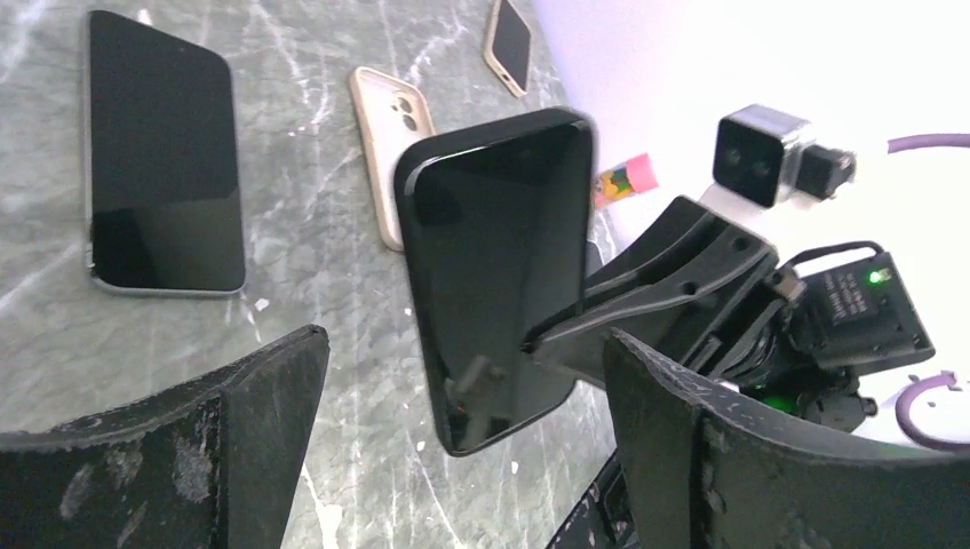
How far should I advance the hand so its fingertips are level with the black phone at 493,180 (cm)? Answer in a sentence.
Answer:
The along-axis distance from the fingertips to the black phone at 493,180 works out to 4.3 centimeters.
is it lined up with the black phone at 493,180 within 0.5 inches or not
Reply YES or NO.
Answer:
NO
